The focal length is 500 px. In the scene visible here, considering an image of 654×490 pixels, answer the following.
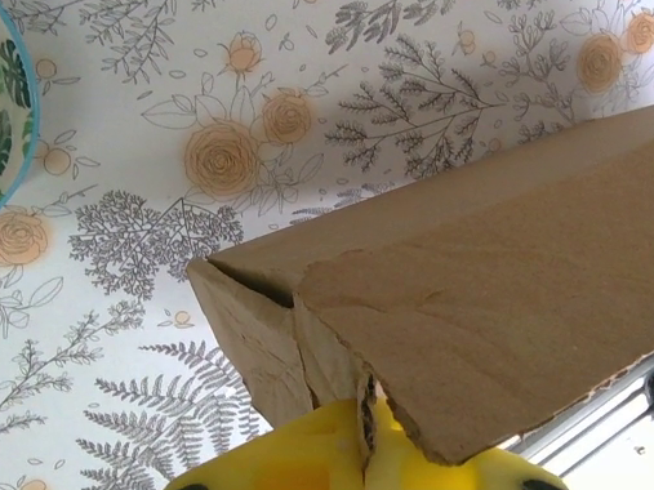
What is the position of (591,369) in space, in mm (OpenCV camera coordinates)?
(41, 19, 76)

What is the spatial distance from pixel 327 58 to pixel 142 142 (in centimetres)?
10.7

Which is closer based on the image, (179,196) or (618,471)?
(179,196)

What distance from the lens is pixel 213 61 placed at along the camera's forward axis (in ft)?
0.84

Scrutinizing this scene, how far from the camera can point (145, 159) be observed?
25.9cm

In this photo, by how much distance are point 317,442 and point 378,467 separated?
0.01 meters

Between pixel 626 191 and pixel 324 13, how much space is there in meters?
0.20

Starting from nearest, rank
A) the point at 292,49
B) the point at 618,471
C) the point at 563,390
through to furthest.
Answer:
the point at 563,390 → the point at 292,49 → the point at 618,471

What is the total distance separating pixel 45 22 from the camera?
0.23 metres

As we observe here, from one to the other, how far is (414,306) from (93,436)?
0.878ft

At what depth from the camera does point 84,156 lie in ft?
0.82

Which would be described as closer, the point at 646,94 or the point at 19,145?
the point at 19,145

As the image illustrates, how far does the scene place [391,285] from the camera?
9.4 cm

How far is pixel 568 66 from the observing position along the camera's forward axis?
32.3 centimetres

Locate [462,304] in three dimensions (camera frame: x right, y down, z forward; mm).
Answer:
(24, 11, 88)

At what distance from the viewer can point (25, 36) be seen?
230mm

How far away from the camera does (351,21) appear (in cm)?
27.2

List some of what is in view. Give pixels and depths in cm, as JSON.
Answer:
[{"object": "box", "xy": [559, 280], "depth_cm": 9.3}]
